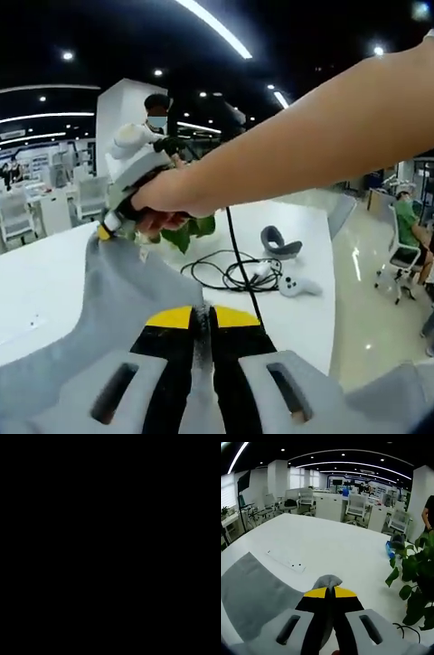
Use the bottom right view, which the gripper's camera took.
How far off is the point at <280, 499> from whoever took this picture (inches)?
about 118.0 in
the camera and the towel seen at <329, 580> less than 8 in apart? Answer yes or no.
yes
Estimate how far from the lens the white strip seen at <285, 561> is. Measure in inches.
about 17.2 in
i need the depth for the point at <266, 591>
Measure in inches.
about 11.5 in
